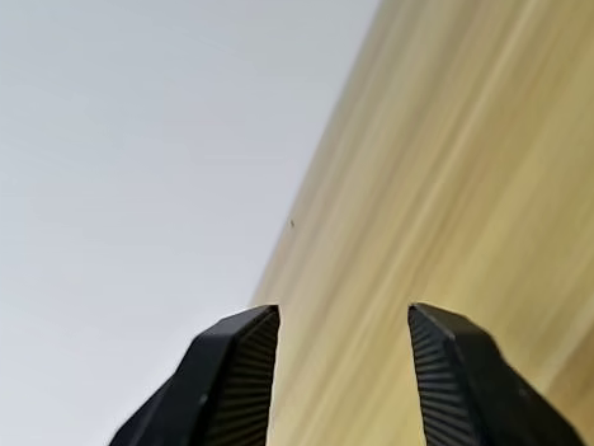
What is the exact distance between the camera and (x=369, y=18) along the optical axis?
1.407 ft

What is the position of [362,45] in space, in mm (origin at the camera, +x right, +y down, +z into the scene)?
(71, -189, 434)

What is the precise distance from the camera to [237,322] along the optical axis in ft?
0.260

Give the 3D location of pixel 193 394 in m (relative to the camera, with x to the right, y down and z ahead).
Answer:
(-0.016, 0.027, 0.059)

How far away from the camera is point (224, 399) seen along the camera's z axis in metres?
0.061

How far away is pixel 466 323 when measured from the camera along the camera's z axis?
2.89 inches

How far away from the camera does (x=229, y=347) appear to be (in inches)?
2.67

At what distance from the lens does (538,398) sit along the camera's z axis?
0.055m

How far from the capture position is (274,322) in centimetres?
9.0

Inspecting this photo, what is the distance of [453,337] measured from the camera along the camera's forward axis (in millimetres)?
67

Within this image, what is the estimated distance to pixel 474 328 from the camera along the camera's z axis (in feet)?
0.232
